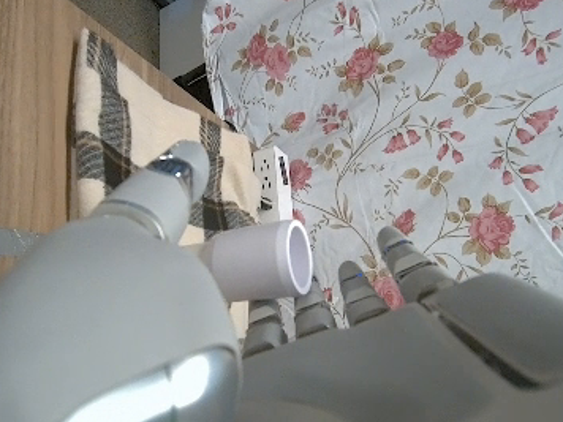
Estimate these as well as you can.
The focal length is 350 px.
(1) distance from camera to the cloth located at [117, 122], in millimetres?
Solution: About 321 millimetres.
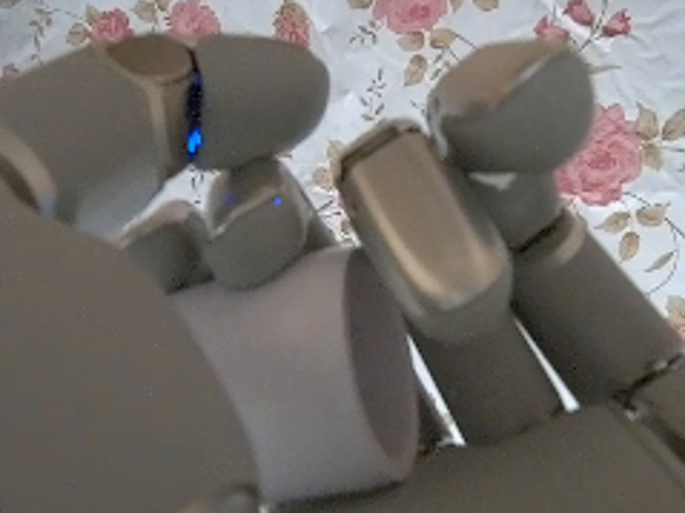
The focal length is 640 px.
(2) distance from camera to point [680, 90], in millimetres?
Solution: About 536 millimetres.
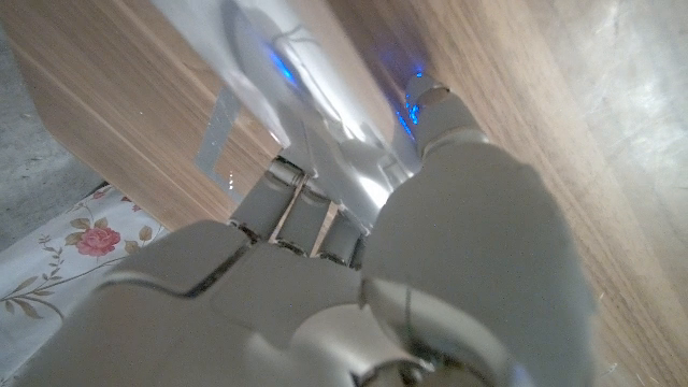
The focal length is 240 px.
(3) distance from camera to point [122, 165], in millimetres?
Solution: About 238 millimetres.
